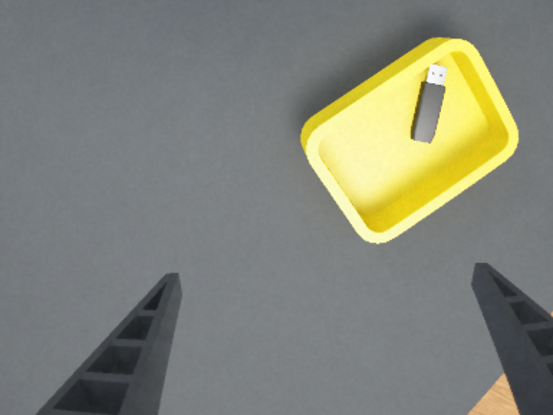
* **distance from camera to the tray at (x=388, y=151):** 335 millimetres
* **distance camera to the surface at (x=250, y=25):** 306 millimetres
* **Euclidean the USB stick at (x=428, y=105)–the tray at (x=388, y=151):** 40 millimetres
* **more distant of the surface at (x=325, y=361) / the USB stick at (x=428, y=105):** The surface at (x=325, y=361)
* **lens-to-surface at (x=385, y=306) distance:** 377 millimetres
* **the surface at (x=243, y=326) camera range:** 376 millimetres
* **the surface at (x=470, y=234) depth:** 362 millimetres
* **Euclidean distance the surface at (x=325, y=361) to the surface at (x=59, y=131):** 253 millimetres
